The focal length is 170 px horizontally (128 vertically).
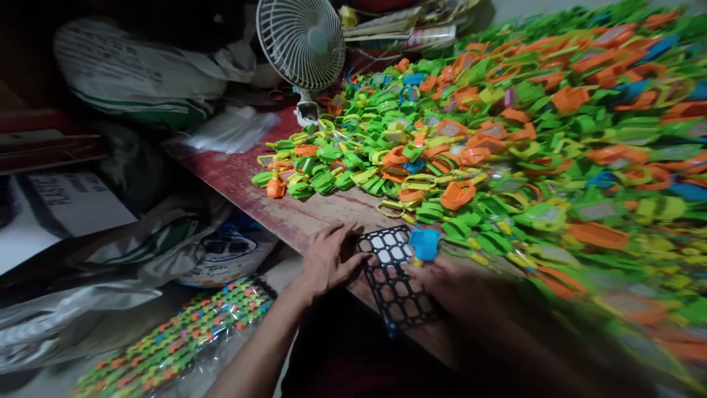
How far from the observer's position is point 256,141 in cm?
52.6

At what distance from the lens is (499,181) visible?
296 millimetres

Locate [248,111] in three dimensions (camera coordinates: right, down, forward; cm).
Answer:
(-34.7, -40.9, 60.8)

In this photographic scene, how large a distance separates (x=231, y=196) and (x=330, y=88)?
683 millimetres

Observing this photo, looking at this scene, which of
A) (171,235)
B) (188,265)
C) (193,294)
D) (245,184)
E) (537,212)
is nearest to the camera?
(537,212)

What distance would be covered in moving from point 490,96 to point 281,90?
2.327ft

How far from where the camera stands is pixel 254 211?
0.380 m

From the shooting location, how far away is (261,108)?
0.638 m

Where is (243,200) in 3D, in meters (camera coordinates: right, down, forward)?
(-0.243, 0.001, 0.403)

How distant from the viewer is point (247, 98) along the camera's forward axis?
2.076 feet

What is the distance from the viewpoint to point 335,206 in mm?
389

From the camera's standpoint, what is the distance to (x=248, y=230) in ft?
2.281

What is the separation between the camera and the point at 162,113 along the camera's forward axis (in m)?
0.455

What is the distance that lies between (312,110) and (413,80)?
13.09 inches

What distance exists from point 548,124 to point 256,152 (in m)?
0.679

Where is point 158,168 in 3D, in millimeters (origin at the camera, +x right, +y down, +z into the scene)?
(-564, -125, 516)

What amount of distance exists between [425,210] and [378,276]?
179 millimetres

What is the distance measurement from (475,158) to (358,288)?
14.41 inches

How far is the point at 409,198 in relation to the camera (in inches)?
13.38

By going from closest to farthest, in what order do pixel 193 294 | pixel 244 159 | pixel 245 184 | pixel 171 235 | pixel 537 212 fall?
1. pixel 537 212
2. pixel 245 184
3. pixel 244 159
4. pixel 171 235
5. pixel 193 294

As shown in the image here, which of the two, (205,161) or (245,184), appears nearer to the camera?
(245,184)

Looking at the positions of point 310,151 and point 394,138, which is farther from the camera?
point 310,151

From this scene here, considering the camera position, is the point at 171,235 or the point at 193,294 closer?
the point at 171,235
